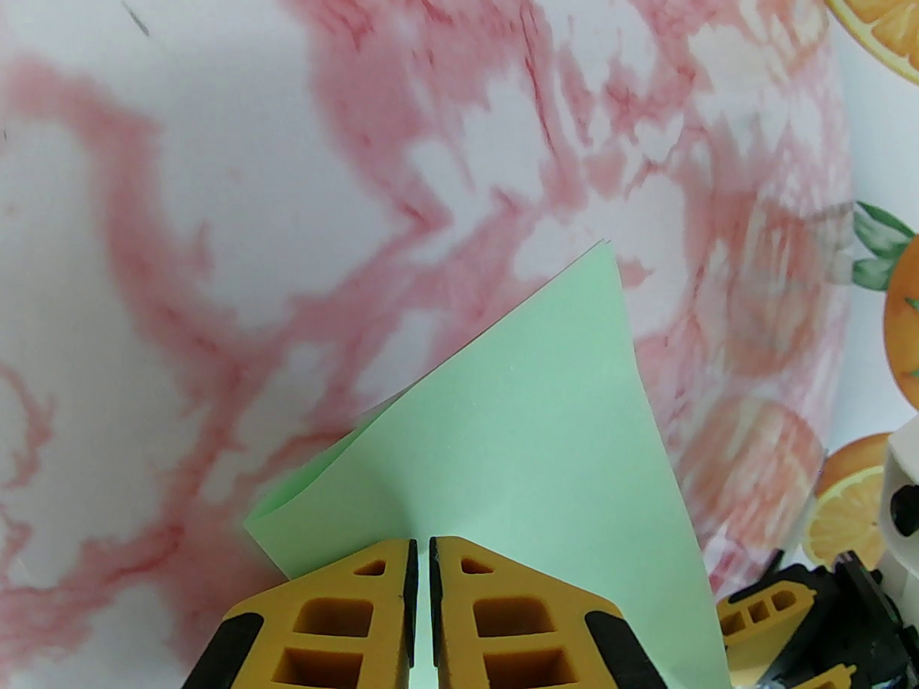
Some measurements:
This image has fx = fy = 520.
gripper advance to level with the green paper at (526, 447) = 19 millimeters
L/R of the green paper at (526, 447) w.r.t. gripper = right
